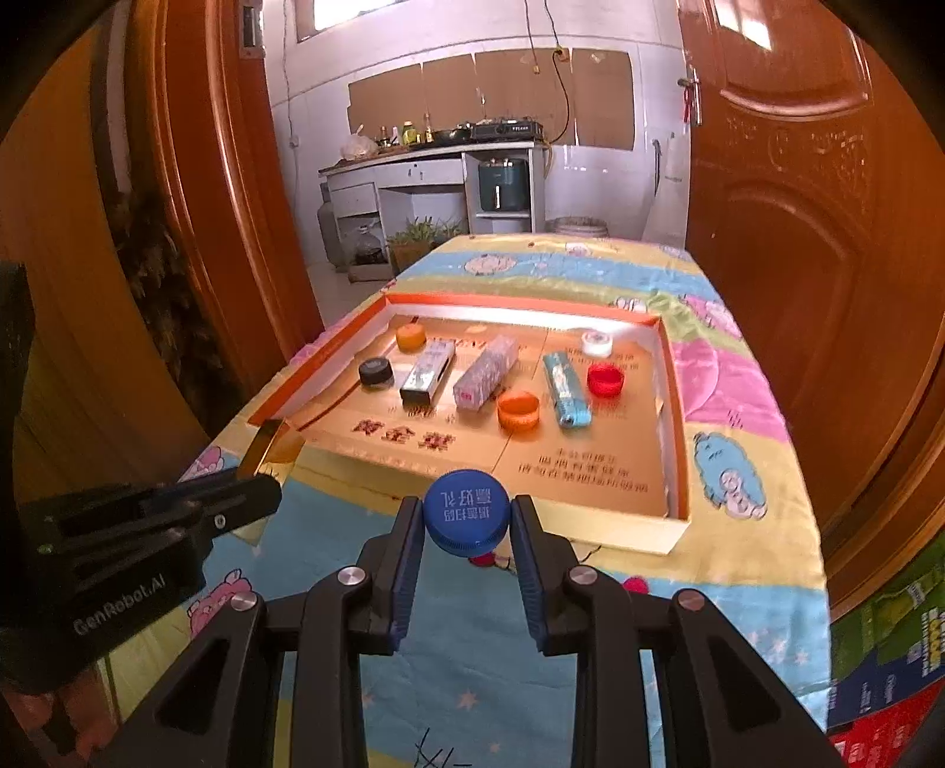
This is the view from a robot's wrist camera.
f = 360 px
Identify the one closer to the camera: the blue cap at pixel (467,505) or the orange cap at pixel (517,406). The blue cap
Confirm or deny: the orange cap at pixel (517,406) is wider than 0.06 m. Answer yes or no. No
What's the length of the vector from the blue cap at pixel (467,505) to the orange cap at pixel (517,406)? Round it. Around 6 in
